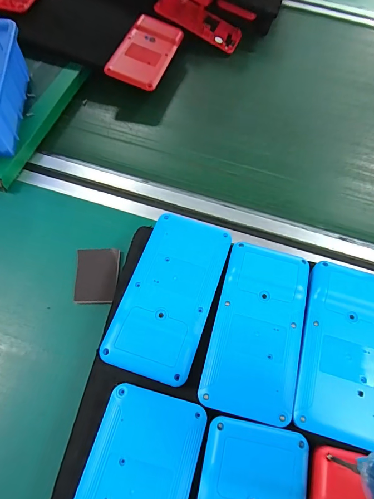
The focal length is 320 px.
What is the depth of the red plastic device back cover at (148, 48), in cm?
39.5
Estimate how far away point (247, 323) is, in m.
0.221
